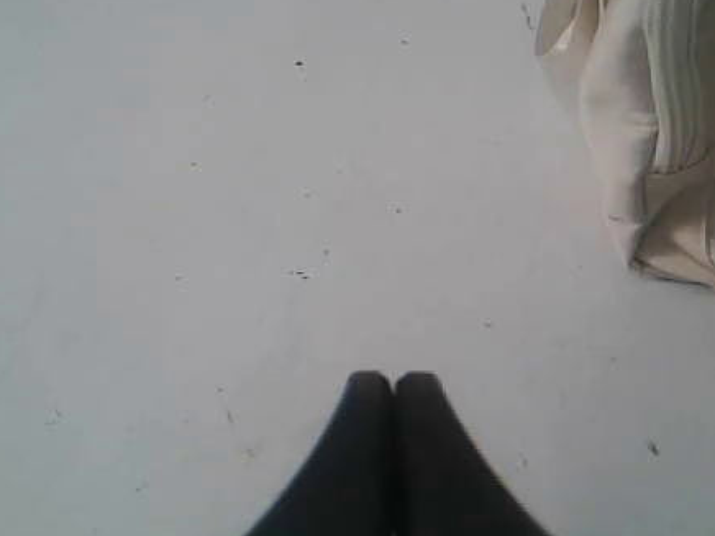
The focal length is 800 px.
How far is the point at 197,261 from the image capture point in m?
0.34

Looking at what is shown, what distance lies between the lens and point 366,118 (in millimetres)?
399

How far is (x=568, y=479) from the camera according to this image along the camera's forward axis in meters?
0.26

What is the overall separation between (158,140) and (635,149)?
0.24 meters

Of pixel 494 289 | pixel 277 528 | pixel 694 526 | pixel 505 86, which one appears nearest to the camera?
pixel 277 528

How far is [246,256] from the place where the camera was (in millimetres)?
341

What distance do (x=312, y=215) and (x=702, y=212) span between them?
159 millimetres

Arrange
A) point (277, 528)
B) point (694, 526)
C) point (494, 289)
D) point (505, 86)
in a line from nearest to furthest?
point (277, 528), point (694, 526), point (494, 289), point (505, 86)

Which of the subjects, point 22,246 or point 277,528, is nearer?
point 277,528

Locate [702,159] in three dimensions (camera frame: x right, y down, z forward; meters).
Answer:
(0.115, -0.036, 0.265)

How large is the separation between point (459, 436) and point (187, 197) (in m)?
0.29

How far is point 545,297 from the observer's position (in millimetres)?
307

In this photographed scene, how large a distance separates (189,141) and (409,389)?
0.31 m

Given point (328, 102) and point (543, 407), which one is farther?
point (328, 102)

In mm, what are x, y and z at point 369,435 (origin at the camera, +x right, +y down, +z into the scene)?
(1, 20, 97)

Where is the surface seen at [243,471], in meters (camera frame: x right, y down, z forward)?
(-0.037, 0.067, 0.273)

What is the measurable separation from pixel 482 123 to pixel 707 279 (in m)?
0.14

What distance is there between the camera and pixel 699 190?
27.8 centimetres

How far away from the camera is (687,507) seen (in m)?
0.24

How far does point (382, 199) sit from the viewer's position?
35.5 centimetres

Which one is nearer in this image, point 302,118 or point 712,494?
point 712,494

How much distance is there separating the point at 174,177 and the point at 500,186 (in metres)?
0.15

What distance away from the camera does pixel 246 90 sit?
1.407ft
